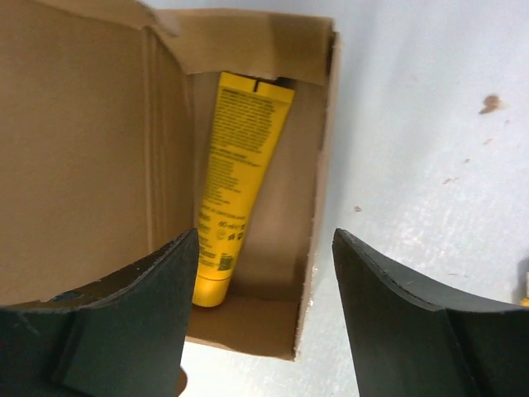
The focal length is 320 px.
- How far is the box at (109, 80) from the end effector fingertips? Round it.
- 0.10m in a straight line.
